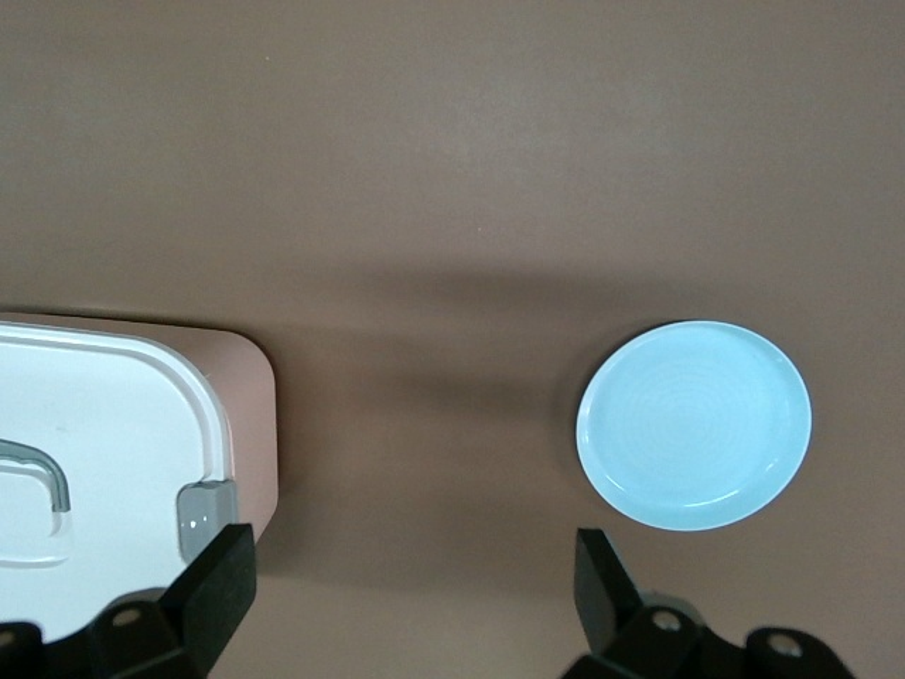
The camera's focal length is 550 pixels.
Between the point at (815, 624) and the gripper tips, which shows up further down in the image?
In the image, the point at (815, 624) appears further down.
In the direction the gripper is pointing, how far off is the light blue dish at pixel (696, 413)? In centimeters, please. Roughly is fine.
Still 29 centimeters.
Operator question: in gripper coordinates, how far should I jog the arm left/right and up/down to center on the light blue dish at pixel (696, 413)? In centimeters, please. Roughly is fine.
Move the gripper 21 centimeters right and 3 centimeters down.
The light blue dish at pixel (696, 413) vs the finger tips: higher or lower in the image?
The light blue dish at pixel (696, 413) is higher in the image.
